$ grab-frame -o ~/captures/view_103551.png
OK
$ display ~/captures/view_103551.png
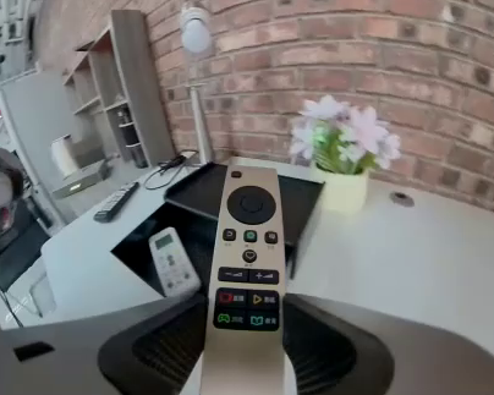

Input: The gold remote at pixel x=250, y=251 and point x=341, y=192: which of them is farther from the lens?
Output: Point x=341, y=192
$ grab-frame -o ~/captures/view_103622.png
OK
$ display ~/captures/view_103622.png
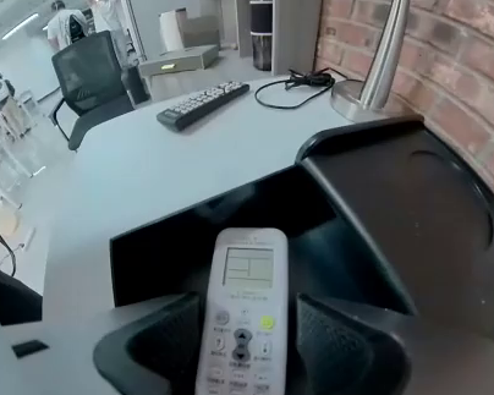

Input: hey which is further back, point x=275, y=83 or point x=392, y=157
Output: Point x=275, y=83
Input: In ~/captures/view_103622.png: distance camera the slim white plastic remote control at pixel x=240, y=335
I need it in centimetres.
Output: 8.4 centimeters
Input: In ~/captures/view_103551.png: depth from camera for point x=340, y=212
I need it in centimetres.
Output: 33.9 centimeters
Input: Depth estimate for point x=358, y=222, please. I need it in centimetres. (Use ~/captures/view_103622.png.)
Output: 7.8 centimeters
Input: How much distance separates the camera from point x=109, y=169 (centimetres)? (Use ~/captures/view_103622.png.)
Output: 21.9 centimeters
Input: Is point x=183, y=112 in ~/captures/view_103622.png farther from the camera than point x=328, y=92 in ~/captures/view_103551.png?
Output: No
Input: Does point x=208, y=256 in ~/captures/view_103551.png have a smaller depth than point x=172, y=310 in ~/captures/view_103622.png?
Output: No
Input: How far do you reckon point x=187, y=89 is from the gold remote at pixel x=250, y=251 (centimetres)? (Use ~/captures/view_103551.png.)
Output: 65.8 centimeters
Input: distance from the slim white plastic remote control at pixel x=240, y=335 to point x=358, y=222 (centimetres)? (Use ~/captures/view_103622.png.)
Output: 8.4 centimeters
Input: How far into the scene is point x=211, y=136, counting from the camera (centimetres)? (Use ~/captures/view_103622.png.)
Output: 24.4 centimeters
